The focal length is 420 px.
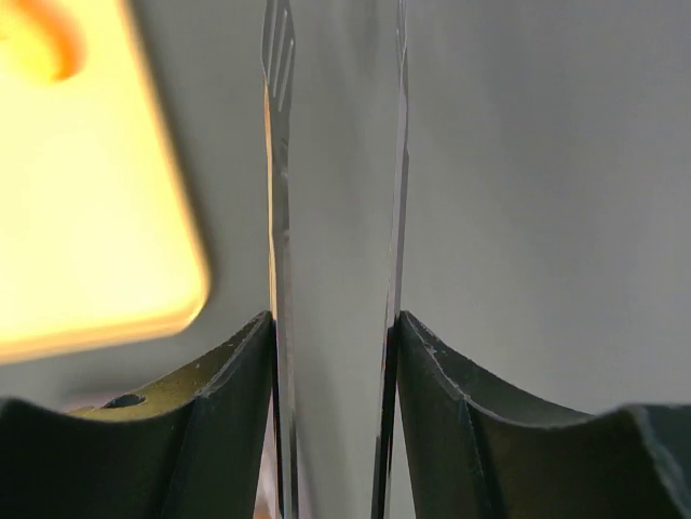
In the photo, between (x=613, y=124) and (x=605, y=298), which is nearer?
(x=613, y=124)

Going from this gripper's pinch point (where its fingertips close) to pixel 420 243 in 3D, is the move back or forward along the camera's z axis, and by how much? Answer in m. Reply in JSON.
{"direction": "forward", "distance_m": 0.104}

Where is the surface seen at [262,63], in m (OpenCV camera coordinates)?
(-0.046, -0.111, 0.233)

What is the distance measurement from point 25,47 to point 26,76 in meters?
0.021

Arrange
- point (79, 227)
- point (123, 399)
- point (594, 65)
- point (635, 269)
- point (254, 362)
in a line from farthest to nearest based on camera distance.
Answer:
1. point (79, 227)
2. point (635, 269)
3. point (594, 65)
4. point (254, 362)
5. point (123, 399)

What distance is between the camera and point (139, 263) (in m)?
0.273

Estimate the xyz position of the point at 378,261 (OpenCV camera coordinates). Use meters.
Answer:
(0.020, -0.001, 0.258)

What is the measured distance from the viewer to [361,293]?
26.5 cm

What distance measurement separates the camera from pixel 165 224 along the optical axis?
0.264 m

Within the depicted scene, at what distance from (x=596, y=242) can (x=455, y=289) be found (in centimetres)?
8.5

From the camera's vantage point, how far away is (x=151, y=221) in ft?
0.867

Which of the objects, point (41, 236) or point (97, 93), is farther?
point (41, 236)

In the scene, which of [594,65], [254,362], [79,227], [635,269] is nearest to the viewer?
[254,362]

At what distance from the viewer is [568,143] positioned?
230 mm

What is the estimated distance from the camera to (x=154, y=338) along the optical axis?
0.288 m

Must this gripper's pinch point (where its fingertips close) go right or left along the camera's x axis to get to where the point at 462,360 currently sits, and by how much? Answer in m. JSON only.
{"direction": "right", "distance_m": 0.031}

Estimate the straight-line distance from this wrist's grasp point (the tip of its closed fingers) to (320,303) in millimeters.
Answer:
121

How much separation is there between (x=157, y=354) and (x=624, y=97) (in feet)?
1.065

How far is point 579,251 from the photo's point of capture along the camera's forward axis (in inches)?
9.66

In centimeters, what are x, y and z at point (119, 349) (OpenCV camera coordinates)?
(-15.8, 6.1, 29.4)

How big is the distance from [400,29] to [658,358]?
0.248 m

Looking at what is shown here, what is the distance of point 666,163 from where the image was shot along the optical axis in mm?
229

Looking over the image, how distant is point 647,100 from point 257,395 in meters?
0.246

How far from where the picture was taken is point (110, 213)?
0.266 metres

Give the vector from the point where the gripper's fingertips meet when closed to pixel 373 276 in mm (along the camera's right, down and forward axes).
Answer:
(21, -12, 112)

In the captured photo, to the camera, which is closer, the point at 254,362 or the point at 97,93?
the point at 254,362
